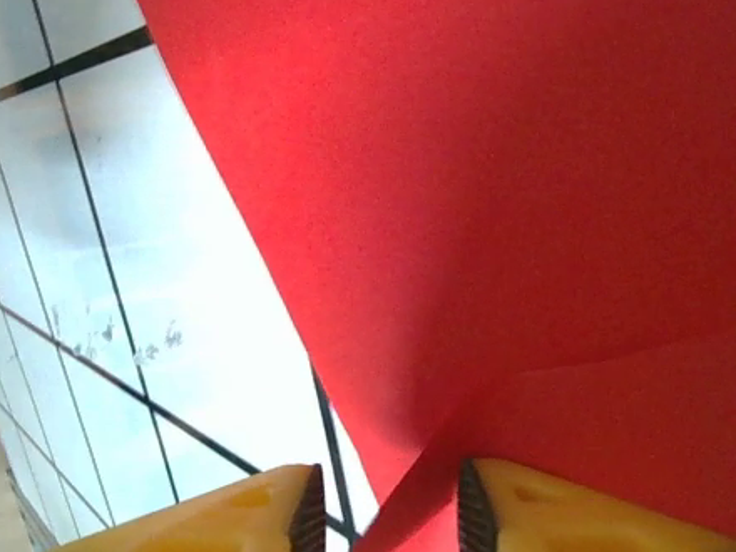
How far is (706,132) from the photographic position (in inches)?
2.22

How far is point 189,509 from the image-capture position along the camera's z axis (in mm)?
77

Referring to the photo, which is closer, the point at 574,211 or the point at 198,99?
the point at 574,211

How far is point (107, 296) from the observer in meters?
0.203

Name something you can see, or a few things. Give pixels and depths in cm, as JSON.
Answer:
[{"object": "paper", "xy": [549, 144], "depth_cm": 6.9}]

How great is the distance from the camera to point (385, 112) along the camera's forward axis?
0.280ft

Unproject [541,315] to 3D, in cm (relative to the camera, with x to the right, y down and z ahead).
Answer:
(2.0, 0.5, 7.7)

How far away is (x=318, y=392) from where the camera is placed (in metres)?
0.123

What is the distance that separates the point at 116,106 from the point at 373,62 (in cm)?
9.1

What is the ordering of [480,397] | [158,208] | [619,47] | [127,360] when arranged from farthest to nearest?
[127,360], [158,208], [480,397], [619,47]

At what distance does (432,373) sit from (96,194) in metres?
0.127

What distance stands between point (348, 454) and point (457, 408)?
0.038 m

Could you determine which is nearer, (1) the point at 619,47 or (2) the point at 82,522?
(1) the point at 619,47

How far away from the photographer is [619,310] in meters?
0.069

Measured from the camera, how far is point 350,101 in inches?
3.52

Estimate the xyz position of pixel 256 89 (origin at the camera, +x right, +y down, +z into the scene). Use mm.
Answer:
(-18, -30, 104)

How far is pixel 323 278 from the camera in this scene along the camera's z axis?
108 mm

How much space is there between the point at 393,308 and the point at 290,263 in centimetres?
2.5
